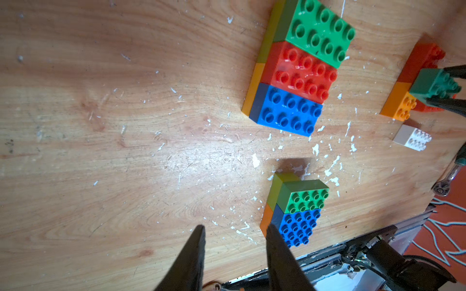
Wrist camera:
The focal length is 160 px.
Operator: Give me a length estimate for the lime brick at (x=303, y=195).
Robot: Approximately 69 millimeters
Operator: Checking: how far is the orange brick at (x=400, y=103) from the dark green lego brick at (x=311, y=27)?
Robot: Approximately 212 millimeters
